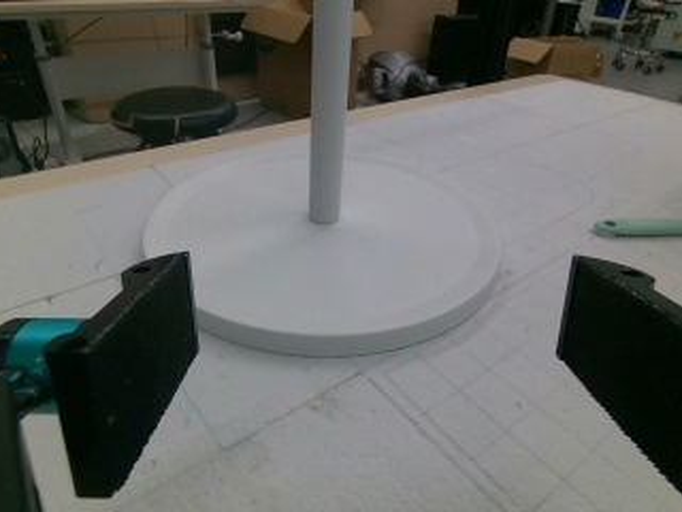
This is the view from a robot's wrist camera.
| depth at the spot at column 661, row 248 | 290 mm |
| how much farther the spot at column 518, row 178 is than the spot at column 455, row 491 | 217 mm |
| Distance (the spot at column 661, row 248, the spot at column 122, row 318) | 320 mm |
| depth of the spot at column 433, row 48 | 2859 mm |
